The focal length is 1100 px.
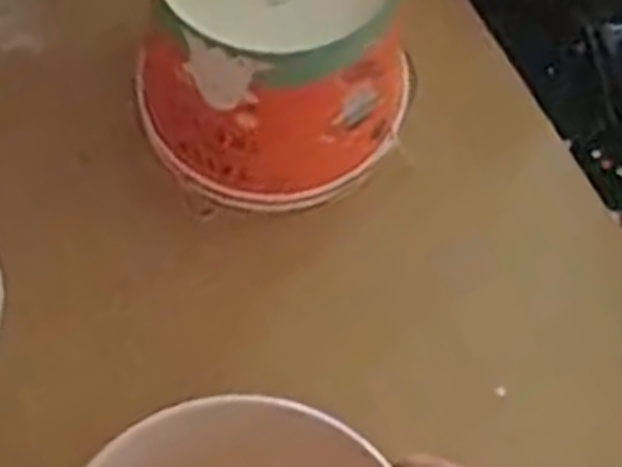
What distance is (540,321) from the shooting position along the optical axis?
2.079ft

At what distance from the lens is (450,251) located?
0.64 metres

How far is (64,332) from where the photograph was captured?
0.62 metres

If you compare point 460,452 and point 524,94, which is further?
point 524,94

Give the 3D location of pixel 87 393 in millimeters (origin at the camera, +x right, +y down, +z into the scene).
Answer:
(-127, 91, 620)

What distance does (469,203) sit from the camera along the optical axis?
25.76 inches

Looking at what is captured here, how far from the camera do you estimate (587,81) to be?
0.70 meters

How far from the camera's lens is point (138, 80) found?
657 millimetres

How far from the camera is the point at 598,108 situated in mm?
694

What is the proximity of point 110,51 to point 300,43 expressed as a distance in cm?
16.6

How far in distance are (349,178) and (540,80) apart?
0.15 metres

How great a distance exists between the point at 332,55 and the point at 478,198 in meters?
0.15

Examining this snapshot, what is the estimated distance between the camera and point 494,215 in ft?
2.15

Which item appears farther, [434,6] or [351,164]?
[434,6]

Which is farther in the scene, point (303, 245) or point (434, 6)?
point (434, 6)

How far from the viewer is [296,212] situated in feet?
2.13

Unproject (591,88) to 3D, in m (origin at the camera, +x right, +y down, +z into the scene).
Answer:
(0.175, -0.090, 0.697)

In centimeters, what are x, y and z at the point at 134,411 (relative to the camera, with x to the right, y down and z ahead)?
(-10.0, 10.1, 62.2)

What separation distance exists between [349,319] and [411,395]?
0.06 m

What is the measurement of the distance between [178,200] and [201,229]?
23mm

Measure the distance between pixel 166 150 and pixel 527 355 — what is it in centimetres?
24.1
